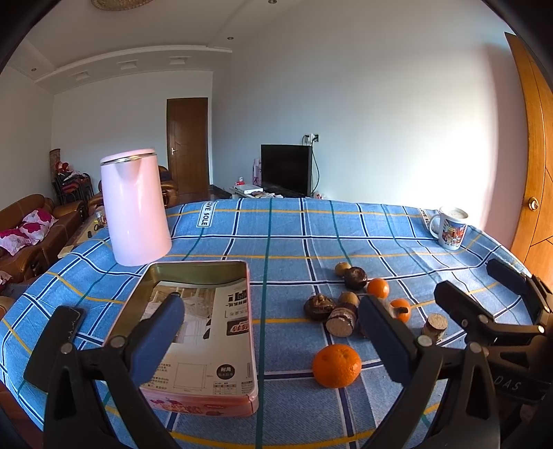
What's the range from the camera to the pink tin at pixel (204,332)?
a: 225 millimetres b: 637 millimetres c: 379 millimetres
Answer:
a
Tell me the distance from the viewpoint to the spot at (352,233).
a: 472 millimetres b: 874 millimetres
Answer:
a
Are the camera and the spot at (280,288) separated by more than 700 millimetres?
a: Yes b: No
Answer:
b
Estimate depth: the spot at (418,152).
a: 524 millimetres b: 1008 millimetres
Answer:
b
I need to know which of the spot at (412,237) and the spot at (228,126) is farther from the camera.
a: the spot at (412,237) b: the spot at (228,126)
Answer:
b
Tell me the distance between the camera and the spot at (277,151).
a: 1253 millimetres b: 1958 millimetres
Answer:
b
